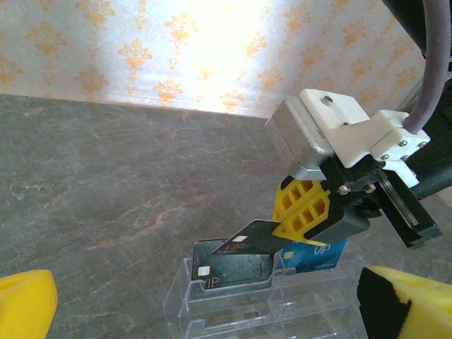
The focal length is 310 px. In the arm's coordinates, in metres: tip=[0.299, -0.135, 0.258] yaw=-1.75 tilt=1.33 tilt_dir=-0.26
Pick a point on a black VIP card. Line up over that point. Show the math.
Black VIP card: at (248, 237)
Spot straight below the gripper: below the picture
Offset right in the picture ≈ 0.071 m
Offset up in the picture ≈ 0.109 m
Picture right, in the arm's axes = (cos(yaw), sin(yaw)) = (cos(-1.75), sin(-1.75)) = (-0.178, -0.984)
Picture up, in the arm's axes = (-sin(yaw), cos(yaw)) = (0.984, -0.178)
Move = offset right × picture right + offset up × picture up = 0.071 × (-0.178, -0.984) + 0.109 × (0.984, -0.178) = (0.095, -0.089) m
New position = tip + move = (0.299, -0.135) + (0.095, -0.089) = (0.394, -0.224) m
Length of the move = √(0.095² + (-0.089)²) = 0.130 m
Lined up to begin with (within 0.02 m)? 0.130 ≥ 0.02, so no
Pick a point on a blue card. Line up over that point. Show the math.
Blue card: at (315, 257)
Spot straight below the gripper: below the picture
Offset right in the picture ≈ 0.171 m
Offset up in the picture ≈ 0.142 m
Picture right, in the arm's axes = (cos(yaw), sin(yaw)) = (cos(-1.75), sin(-1.75)) = (-0.178, -0.984)
Picture up, in the arm's axes = (-sin(yaw), cos(yaw)) = (0.984, -0.178)
Move = offset right × picture right + offset up × picture up = 0.171 × (-0.178, -0.984) + 0.142 × (0.984, -0.178) = (0.109, -0.194) m
New position = tip + move = (0.299, -0.135) + (0.109, -0.194) = (0.408, -0.329) m
Length of the move = √(0.109² + (-0.194)²) = 0.223 m
Lined up to begin with (within 0.02 m)? 0.223 ≥ 0.02, so no
